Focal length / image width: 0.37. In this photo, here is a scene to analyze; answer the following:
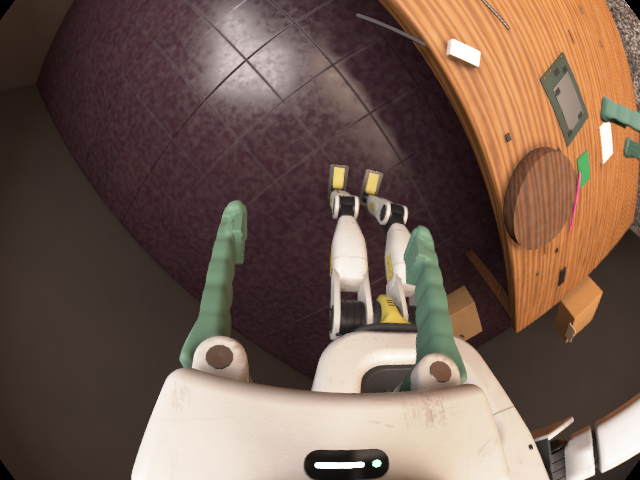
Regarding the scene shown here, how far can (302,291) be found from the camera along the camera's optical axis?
1793 mm

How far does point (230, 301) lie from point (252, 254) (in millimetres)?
1586

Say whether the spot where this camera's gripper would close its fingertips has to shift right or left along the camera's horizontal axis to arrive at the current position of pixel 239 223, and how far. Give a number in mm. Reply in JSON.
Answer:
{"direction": "left", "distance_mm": 58}

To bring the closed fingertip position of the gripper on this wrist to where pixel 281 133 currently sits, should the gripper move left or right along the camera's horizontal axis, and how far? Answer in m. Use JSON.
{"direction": "left", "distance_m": 0.223}

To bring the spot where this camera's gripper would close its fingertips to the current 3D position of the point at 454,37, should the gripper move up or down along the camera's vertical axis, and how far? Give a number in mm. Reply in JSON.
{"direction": "up", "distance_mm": 504}

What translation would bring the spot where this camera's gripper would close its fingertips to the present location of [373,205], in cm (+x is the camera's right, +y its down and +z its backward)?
(23.2, -14.7, -84.5)

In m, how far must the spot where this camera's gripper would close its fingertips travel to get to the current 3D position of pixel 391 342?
0.324

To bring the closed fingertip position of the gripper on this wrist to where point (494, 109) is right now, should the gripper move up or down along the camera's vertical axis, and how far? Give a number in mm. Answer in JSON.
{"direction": "up", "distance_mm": 352}

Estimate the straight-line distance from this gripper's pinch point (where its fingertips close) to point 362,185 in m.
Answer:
1.219

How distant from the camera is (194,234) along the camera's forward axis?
61.45 inches

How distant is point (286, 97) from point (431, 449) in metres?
1.368

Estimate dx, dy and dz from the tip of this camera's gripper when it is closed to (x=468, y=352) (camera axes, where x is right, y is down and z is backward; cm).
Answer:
(29.7, 23.7, -19.6)

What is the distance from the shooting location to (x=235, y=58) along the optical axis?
974mm

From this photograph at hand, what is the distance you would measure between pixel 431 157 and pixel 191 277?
202.4 centimetres

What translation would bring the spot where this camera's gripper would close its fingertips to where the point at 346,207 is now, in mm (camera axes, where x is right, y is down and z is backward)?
(87, -109, -648)

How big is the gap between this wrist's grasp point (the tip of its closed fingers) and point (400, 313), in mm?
463

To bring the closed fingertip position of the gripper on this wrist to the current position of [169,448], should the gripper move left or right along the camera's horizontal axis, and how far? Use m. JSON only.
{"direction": "left", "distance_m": 0.040}

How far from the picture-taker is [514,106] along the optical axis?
0.428 metres

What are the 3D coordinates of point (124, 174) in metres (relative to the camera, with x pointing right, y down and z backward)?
(-1.506, -0.505, -1.309)

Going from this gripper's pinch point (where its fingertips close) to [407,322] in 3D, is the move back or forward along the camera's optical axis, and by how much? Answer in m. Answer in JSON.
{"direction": "forward", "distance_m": 0.308}
